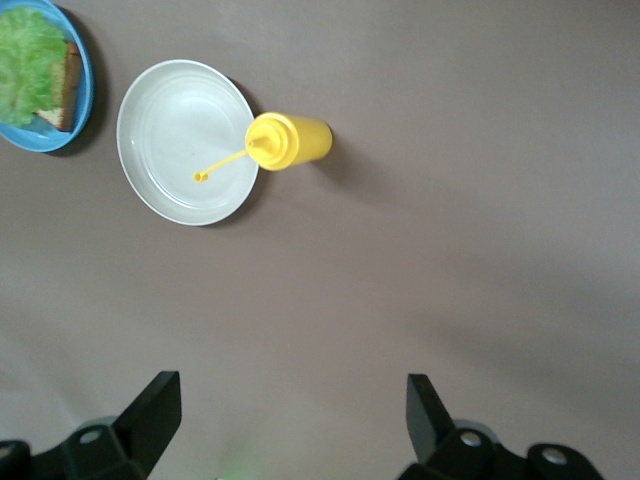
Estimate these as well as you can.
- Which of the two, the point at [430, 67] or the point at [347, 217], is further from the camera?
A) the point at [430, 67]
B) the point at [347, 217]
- B
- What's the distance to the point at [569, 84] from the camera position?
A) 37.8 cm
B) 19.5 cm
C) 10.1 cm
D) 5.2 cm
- A
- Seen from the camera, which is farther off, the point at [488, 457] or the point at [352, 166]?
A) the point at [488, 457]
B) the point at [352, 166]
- B
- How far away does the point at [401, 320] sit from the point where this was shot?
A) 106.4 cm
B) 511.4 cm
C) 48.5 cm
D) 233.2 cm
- C
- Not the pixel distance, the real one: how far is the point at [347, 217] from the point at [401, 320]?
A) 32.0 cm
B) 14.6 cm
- B
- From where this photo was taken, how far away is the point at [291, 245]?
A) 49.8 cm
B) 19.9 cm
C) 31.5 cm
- A
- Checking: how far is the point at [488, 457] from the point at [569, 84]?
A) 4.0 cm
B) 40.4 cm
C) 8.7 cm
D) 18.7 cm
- B
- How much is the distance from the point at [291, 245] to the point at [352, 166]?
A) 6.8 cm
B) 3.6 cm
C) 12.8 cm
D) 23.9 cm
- C
